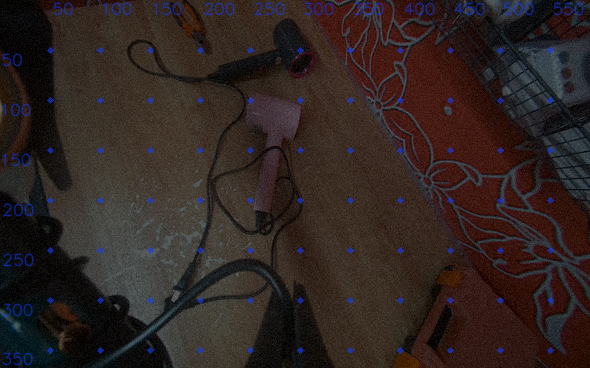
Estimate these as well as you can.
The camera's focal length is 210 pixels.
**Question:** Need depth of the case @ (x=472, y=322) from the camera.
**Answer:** 0.389 m

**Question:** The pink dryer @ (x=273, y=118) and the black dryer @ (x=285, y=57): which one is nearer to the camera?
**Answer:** the pink dryer

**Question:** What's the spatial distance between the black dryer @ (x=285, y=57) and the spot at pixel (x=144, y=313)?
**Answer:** 0.559 m

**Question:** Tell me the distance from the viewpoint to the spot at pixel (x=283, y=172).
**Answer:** 0.460 m

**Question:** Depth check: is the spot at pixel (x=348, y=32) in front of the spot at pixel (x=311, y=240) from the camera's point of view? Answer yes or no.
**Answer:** no

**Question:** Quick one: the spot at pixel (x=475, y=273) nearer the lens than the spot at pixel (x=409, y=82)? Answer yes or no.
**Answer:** yes

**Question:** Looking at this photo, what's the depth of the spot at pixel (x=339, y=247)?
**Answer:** 0.435 m

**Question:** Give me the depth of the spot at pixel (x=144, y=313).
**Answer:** 0.333 m

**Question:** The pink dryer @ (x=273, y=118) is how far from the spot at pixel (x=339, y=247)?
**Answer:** 0.288 m

